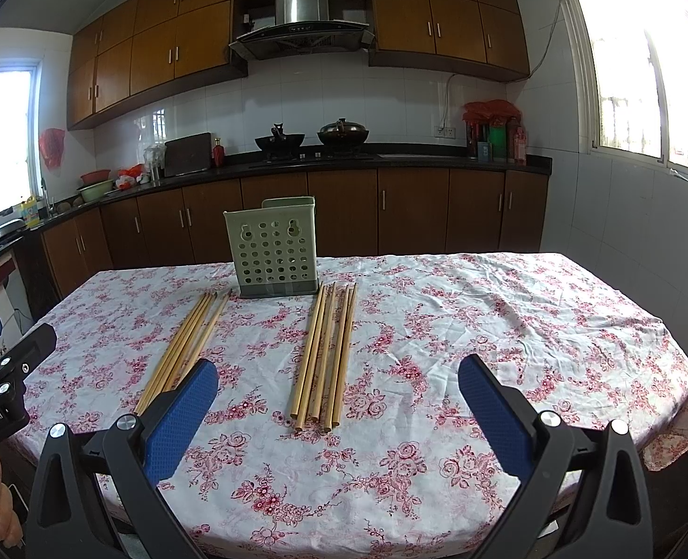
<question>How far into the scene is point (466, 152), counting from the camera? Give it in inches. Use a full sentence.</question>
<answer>Relative to the camera, point (466, 152) sits at a depth of 75.6 inches.</answer>
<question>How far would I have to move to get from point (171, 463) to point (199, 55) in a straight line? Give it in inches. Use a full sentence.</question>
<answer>The distance from point (171, 463) to point (199, 55) is 83.0 inches.</answer>
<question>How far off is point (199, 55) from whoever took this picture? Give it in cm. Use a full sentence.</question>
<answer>In camera coordinates, point (199, 55) has a depth of 126.8 centimeters.</answer>
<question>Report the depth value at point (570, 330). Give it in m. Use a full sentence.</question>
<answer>From the lens, point (570, 330) is about 0.320 meters away.</answer>
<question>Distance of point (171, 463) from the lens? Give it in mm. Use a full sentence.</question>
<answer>The depth of point (171, 463) is 65 millimeters.</answer>
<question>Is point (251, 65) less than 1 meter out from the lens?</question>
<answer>No.</answer>
